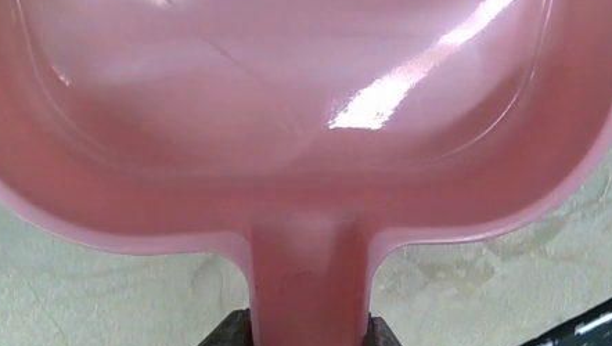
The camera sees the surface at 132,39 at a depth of 145 millimetres.
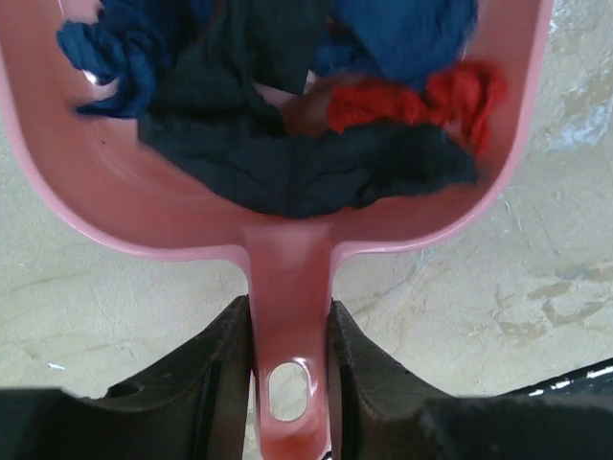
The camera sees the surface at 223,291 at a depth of 184 millimetres.
